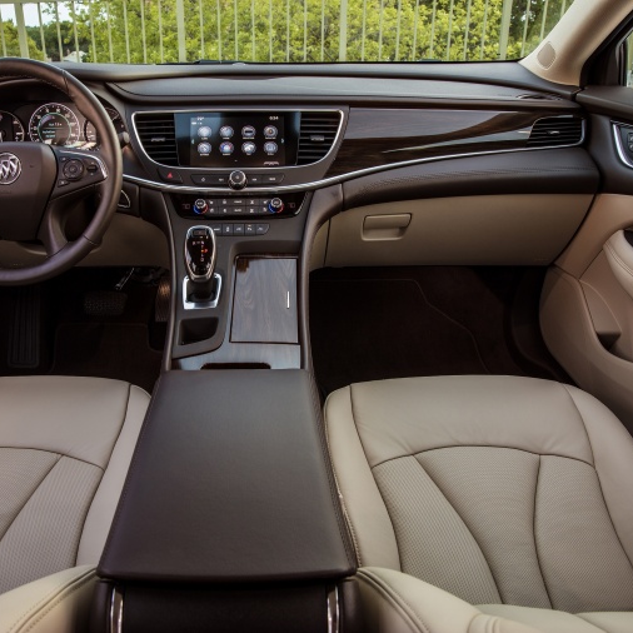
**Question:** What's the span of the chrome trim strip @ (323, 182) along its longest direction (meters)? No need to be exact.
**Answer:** 0.8 meters

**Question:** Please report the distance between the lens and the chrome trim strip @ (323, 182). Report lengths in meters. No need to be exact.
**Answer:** 1.4 meters

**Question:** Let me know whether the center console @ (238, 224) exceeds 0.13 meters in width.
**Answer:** yes

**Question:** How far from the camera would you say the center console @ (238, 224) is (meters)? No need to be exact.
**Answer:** 1.4 meters

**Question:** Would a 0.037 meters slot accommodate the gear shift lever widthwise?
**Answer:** no

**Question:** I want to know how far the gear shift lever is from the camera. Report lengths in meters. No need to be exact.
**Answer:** 1.3 meters

